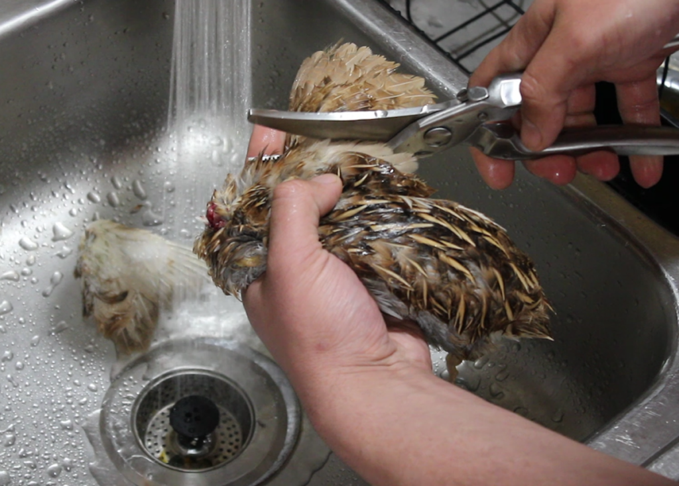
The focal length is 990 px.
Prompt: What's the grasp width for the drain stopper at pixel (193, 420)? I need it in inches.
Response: I'd put it at 1.3 in.

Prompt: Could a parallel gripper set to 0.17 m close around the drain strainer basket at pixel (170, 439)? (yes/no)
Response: yes

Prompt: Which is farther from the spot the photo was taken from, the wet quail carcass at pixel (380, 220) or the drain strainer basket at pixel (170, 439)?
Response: The drain strainer basket is farther.

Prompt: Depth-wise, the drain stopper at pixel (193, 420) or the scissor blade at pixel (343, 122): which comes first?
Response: Closer: the scissor blade

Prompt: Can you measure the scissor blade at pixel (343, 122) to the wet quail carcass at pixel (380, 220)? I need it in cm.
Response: Estimated: 6.2 cm.

